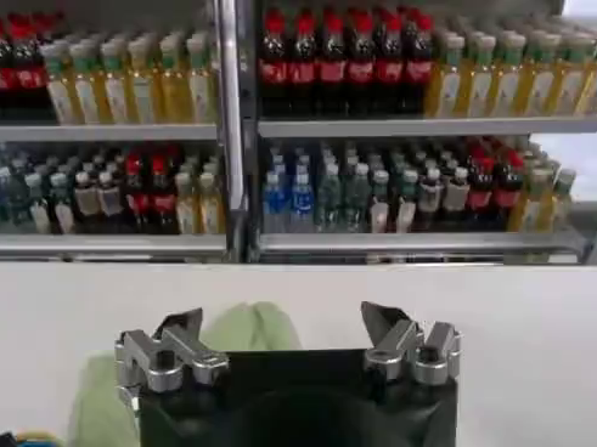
Q: Determine whether the spot at (130, 235) is positioned at a distance of less than 50 centimetres from the camera.
A: no
Q: How much distance separates the camera from the spot at (145, 194)? (in centimetres)
A: 112.5 centimetres
Q: Estimate, in the real 3D scene, the distance from the spot at (52, 203) to the spot at (570, 179). (in centimetres)
A: 148.7 centimetres
Q: Does the camera see the spot at (242, 136) at a greater distance than the spot at (570, 179)?
A: no
